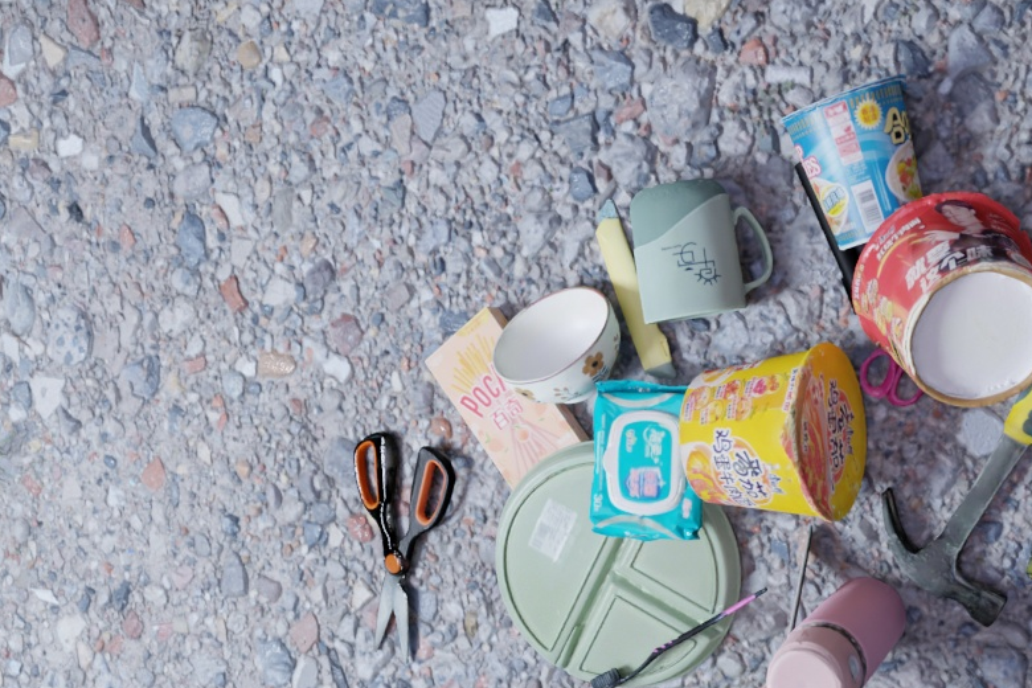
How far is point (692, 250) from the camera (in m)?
0.946
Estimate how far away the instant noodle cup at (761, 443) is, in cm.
95.6
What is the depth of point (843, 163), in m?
0.872
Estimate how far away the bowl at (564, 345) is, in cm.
104.0
